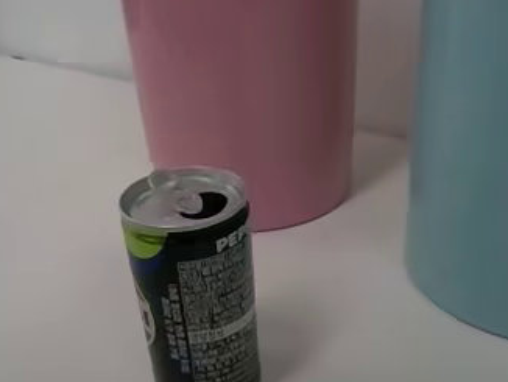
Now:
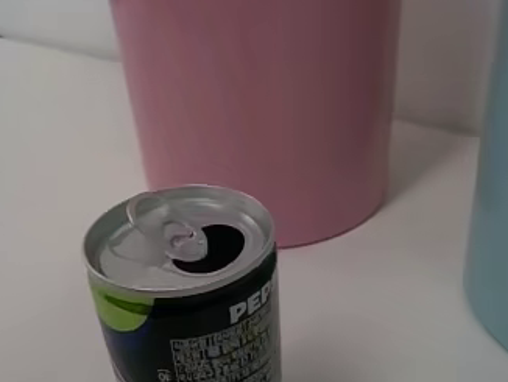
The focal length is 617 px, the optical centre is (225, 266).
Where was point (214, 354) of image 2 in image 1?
[206, 274]
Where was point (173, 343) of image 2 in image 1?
[179, 265]
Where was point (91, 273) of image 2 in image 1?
[124, 219]
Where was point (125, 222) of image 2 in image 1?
[147, 189]
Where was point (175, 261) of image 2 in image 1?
[181, 212]
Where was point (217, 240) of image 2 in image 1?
[208, 201]
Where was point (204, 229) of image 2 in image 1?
[200, 194]
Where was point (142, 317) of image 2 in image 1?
[159, 247]
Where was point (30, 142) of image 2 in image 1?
[53, 149]
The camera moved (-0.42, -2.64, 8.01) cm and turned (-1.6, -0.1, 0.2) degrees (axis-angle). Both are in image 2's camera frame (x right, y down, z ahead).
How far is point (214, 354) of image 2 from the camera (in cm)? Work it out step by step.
In image 1: (206, 274)
Lens distortion: small
With the camera's turn undone = (206, 274) rotated by (1.6, 0.1, -0.2) degrees = (207, 257)
Parallax in y = 257 - 354 = -97 px
Pixels from centre = 257 - 266 = -9 px
Depth = (focal length * move down - pixels from centre * move ahead) / parallax = (617 * (-2.64) - (-9) * 8.01) / (-97) = (-1628.88 - (-72.09)) / (-97) = -1556.79 / (-97) = 16.0 cm
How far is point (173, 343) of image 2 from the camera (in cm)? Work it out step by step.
In image 1: (179, 265)
Lens distortion: small
With the camera's turn undone = (179, 265) rotated by (1.6, 0.1, -0.2) degrees = (180, 248)
Parallax in y = 248 - 343 = -95 px
Pixels from centre = 248 - 266 = -18 px
Depth = (focal length * move down - pixels from centre * move ahead) / parallax = (617 * (-2.64) - (-18) * 8.01) / (-95) = (-1628.88 - (-144.18)) / (-95) = -1484.7 / (-95) = 15.6 cm
